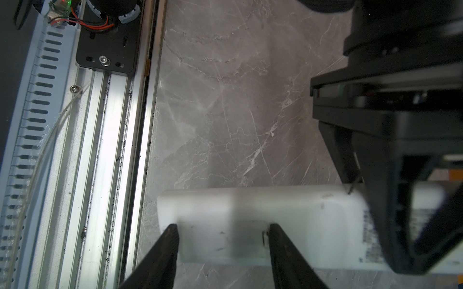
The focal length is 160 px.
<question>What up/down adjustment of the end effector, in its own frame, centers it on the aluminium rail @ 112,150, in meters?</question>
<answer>down: 0.026 meters</answer>
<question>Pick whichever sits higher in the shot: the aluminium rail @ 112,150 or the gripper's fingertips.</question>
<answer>the aluminium rail @ 112,150</answer>
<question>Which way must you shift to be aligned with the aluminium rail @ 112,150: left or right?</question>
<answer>left</answer>
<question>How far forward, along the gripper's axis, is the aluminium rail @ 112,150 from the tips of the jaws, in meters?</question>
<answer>0.134 meters</answer>
